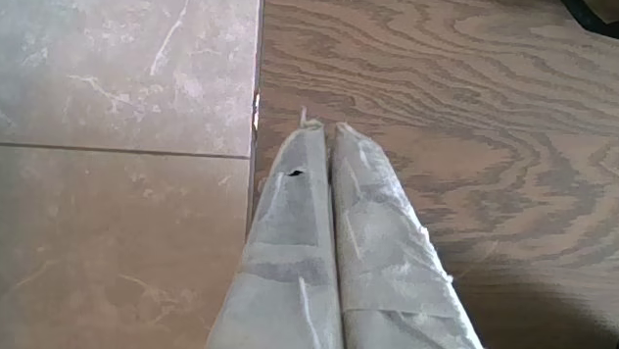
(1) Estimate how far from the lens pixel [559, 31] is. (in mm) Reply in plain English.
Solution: About 613mm.
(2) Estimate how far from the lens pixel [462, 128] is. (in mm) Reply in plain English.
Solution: About 608mm.
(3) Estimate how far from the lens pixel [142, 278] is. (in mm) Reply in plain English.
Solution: About 588mm.
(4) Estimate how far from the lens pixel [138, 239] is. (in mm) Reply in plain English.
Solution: About 589mm.
